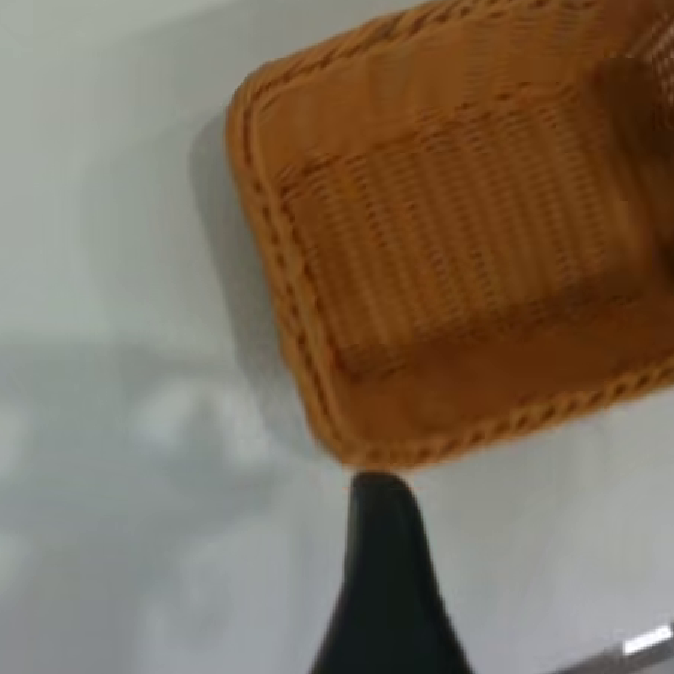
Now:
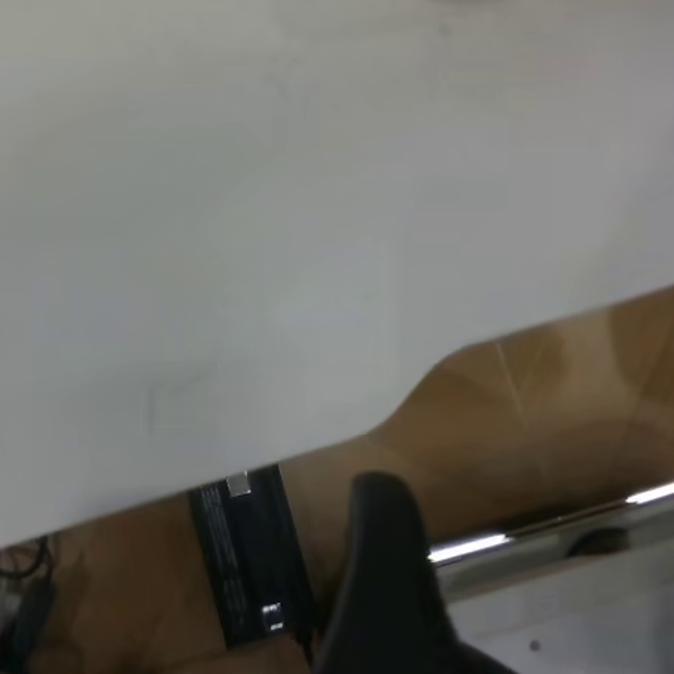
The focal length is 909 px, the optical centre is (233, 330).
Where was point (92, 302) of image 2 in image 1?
out of view
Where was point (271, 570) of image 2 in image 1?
out of view
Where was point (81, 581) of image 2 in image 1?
out of view
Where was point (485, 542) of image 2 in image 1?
out of view
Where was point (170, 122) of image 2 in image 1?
[72, 597]
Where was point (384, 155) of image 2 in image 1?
[258, 613]
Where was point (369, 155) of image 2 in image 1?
[245, 614]
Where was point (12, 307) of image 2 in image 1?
out of view
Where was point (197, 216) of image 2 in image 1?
out of view
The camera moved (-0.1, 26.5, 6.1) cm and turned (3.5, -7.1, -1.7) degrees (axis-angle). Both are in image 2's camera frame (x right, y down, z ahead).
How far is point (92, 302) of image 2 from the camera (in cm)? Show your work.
In image 1: out of view, so can't triangulate
Depth by eye ≈ 40.6 cm
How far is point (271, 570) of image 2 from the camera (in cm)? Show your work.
In image 1: out of view, so can't triangulate
Depth by eye ≈ 124.0 cm
